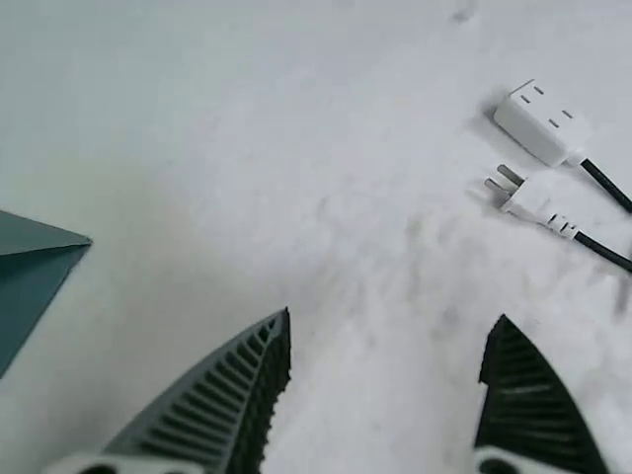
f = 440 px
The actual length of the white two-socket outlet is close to 51 mm.
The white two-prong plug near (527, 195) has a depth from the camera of 234 mm.
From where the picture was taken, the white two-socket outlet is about 246 mm away.
